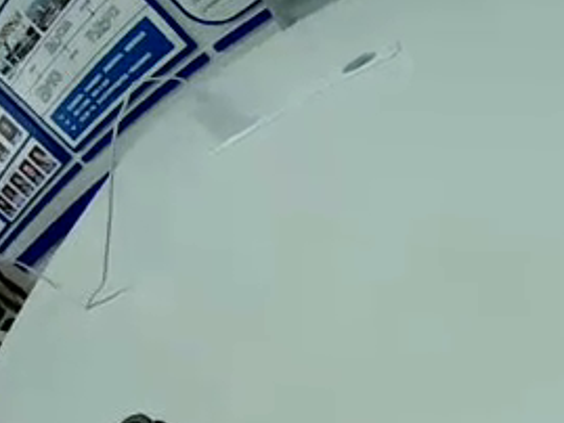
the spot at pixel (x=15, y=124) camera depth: 261.8 cm
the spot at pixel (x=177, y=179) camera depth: 57.1 cm
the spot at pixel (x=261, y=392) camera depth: 18.9 cm
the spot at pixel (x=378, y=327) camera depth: 17.6 cm
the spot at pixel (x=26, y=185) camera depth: 294.7 cm
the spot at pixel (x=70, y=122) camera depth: 259.7 cm
